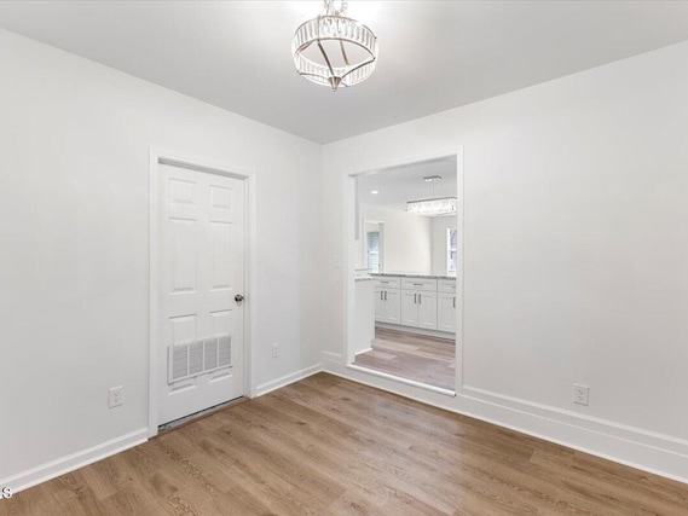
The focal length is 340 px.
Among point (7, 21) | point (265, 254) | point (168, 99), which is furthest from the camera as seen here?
point (265, 254)

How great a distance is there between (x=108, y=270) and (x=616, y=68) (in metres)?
3.63

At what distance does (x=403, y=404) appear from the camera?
120 inches

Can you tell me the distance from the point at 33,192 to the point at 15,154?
22 cm

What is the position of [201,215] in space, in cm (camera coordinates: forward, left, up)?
(295, 120, 36)

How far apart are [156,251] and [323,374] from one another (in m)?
2.16

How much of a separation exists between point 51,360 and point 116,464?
2.53ft

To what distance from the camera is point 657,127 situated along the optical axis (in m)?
2.03

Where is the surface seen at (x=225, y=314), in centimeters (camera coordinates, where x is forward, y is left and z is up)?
(312, 106, -51)

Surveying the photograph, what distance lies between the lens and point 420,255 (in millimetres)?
8813

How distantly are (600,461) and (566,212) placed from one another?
5.42 feet

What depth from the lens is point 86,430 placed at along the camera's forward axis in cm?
227

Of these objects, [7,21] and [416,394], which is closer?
[7,21]

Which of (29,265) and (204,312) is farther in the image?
(204,312)

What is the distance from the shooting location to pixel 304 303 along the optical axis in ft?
12.5

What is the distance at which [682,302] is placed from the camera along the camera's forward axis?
1950 millimetres

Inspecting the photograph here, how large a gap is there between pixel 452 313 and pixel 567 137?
3.47m

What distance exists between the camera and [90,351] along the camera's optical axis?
229cm

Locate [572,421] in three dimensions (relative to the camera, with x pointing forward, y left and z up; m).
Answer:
(2.30, -1.59, -1.14)

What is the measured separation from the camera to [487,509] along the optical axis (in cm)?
176

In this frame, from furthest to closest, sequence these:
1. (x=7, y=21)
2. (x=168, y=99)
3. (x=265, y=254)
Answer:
(x=265, y=254) > (x=168, y=99) > (x=7, y=21)

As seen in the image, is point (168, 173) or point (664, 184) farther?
point (168, 173)

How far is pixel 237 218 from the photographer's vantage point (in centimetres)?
321
